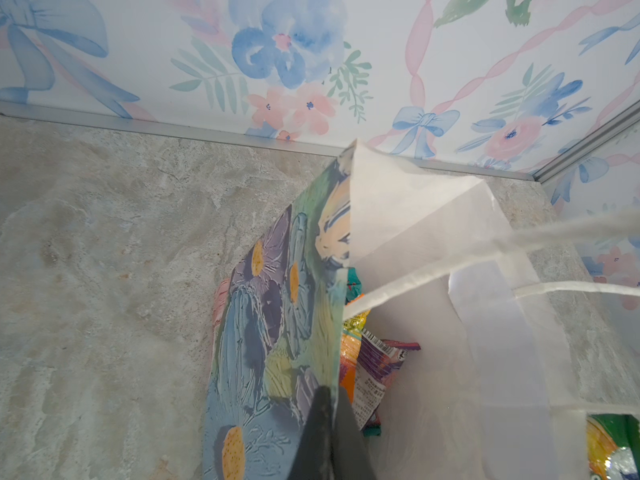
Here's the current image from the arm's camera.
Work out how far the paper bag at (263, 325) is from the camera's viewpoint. About 147mm.
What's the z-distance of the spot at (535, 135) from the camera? Roughly 624mm from the viewpoint.
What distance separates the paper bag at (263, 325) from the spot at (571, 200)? About 939mm, straight-line.
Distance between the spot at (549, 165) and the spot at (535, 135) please Roughly 190mm in a straight line.
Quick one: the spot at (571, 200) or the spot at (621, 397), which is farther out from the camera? The farther one is the spot at (571, 200).
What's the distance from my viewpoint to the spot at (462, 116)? I'd say 535mm.
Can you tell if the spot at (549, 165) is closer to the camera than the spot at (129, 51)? No.
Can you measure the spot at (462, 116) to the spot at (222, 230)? Approximately 504mm.
